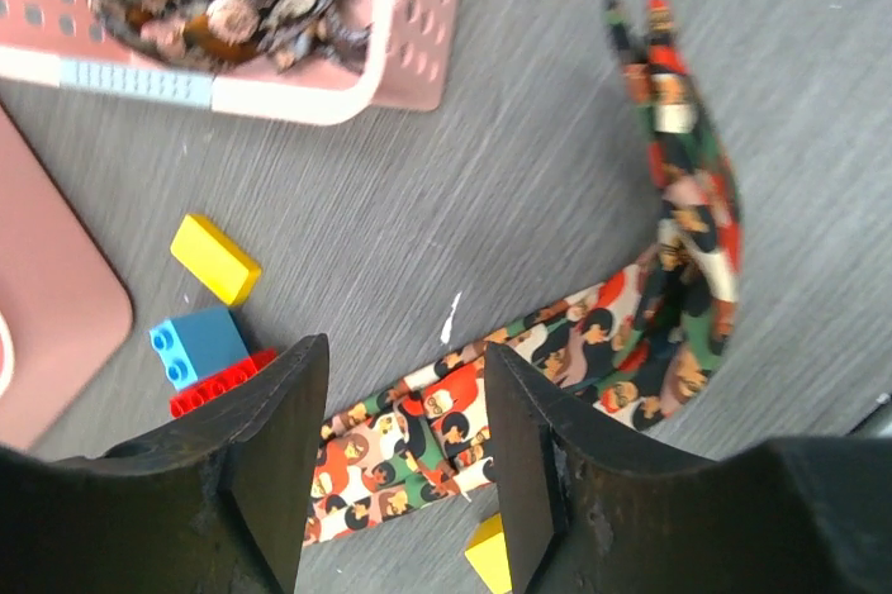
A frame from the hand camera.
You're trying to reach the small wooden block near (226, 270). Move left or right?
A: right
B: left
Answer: B
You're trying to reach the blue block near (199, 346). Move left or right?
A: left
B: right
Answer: A
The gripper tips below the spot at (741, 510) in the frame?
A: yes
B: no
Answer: B
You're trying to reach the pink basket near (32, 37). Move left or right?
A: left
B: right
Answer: A
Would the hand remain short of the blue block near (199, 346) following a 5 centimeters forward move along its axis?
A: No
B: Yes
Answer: B
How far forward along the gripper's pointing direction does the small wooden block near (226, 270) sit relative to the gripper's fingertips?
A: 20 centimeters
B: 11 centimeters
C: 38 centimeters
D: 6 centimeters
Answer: B
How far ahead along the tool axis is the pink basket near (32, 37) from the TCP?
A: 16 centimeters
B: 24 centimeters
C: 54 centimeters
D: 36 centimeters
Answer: A
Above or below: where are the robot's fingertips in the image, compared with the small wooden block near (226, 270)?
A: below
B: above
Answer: A
